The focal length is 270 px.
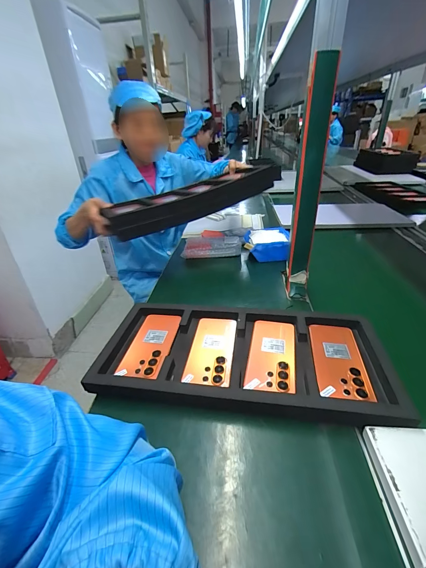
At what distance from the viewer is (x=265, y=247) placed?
786 millimetres

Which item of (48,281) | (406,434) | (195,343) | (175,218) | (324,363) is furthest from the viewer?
(48,281)

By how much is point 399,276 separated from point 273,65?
145.9 centimetres

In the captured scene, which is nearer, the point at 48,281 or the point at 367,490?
the point at 367,490

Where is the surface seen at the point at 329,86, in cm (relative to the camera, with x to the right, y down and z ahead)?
(20.1, -34.4, 46.7)

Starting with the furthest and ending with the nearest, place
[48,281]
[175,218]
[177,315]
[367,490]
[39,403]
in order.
[48,281]
[175,218]
[177,315]
[367,490]
[39,403]

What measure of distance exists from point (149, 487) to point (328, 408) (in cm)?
26.6

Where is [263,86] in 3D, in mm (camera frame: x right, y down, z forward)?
(368, -1443, 1957)

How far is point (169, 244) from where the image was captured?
114.5cm

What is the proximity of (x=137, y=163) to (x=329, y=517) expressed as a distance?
1.06m

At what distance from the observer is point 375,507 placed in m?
0.30

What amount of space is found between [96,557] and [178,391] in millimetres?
246

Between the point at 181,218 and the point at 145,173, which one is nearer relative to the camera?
the point at 181,218

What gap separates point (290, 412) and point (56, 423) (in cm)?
28.8

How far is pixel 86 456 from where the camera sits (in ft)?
0.75

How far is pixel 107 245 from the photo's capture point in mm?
2157

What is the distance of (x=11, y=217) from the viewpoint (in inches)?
53.90

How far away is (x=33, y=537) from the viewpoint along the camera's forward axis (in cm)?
19.6

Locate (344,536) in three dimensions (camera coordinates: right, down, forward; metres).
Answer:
(0.136, 0.261, 0.281)

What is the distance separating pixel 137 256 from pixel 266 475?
933mm

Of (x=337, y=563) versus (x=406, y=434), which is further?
(x=406, y=434)

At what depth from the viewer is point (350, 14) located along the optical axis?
1.28 m

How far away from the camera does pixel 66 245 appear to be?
3.075ft
